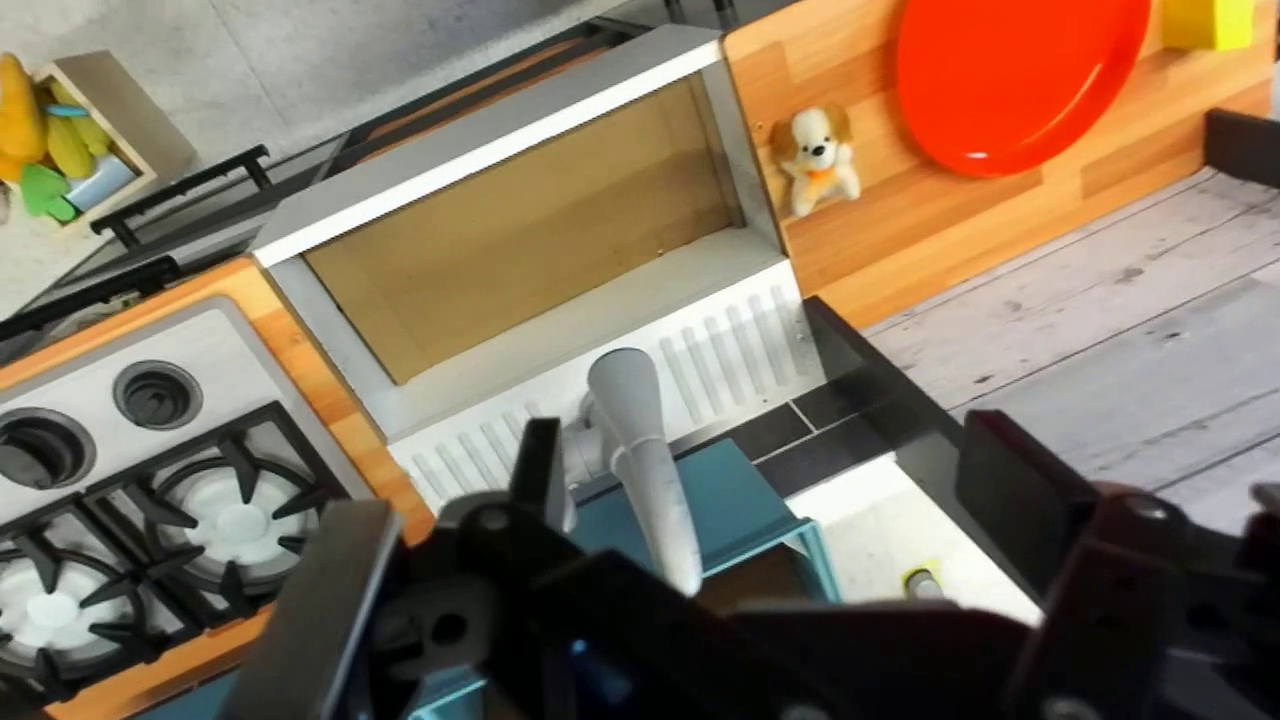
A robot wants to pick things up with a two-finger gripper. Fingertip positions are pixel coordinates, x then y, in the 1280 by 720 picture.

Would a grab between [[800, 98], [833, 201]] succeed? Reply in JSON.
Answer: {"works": true}

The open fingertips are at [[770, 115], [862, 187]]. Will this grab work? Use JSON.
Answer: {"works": true}

